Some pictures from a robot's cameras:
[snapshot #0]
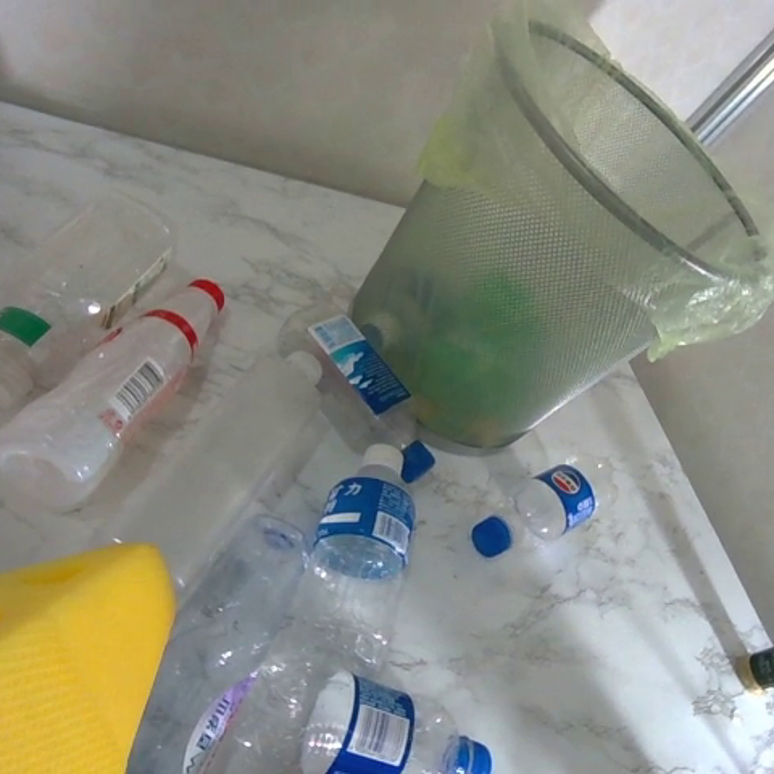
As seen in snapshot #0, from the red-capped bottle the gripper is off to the right.
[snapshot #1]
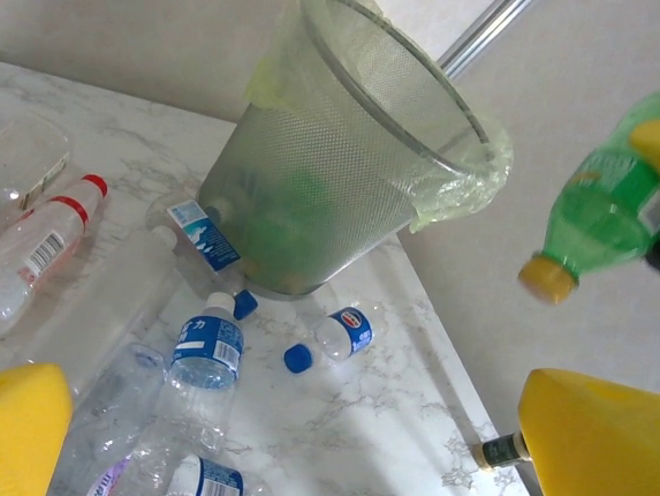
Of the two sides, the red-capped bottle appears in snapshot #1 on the left.
